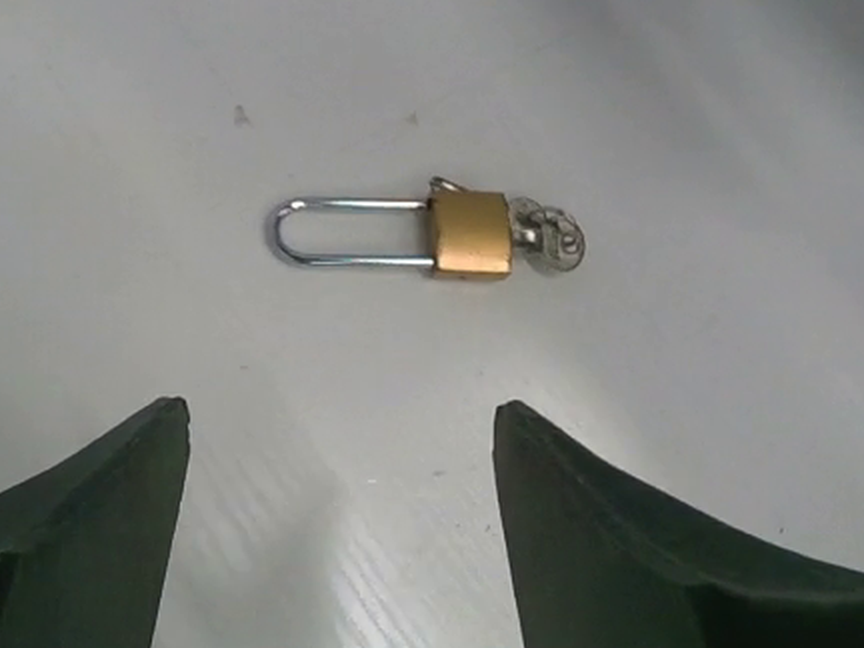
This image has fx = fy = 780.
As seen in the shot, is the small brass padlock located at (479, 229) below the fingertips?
No.

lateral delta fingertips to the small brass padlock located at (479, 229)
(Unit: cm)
Looks like 4.4 centimeters to the right.

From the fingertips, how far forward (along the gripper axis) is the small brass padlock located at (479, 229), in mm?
105 millimeters.

